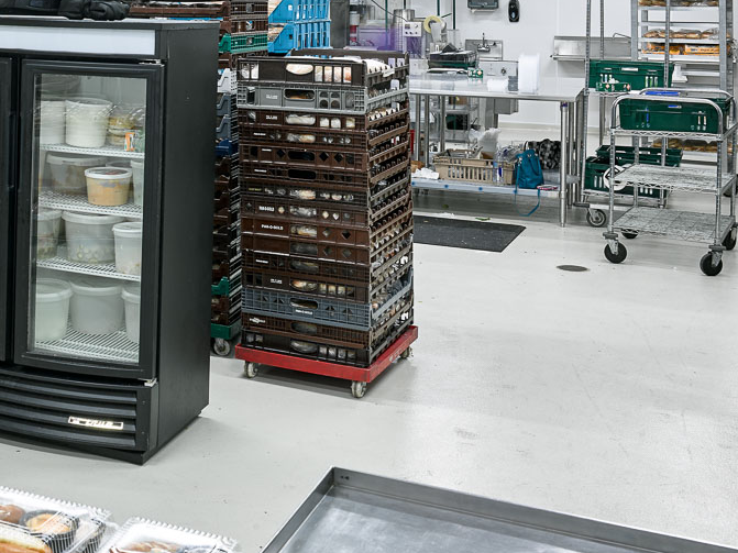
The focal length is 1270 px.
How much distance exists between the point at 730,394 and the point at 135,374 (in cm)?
261

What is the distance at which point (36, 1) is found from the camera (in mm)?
4083

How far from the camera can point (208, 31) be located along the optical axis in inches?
168

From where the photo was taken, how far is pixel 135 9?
5.33 m

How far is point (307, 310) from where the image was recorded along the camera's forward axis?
17.1 ft

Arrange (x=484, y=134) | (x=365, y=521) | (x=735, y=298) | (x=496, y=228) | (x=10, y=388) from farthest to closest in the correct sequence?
(x=484, y=134), (x=496, y=228), (x=735, y=298), (x=10, y=388), (x=365, y=521)

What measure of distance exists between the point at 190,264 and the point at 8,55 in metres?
0.94

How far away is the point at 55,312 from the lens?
4.34 meters

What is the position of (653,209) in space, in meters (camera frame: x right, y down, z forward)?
(1.99, -0.48, 9.73)

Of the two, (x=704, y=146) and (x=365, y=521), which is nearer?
(x=365, y=521)

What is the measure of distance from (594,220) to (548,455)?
16.4 ft

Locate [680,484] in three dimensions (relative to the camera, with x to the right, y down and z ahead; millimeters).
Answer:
(992, 683, 4436)

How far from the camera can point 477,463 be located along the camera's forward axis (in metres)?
4.50

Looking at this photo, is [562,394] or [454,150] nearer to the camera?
[562,394]

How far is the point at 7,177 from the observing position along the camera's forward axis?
13.4ft

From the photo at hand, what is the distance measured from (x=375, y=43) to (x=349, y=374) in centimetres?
803

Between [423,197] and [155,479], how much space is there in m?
6.86

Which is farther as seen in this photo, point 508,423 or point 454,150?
point 454,150

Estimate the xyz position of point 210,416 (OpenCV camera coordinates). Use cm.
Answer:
(-60, 53, 478)

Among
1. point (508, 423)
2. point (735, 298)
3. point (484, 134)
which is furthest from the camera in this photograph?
point (484, 134)

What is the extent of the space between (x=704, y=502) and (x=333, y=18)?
32.8 feet

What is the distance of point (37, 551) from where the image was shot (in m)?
1.53

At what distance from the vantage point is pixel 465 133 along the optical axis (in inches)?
468
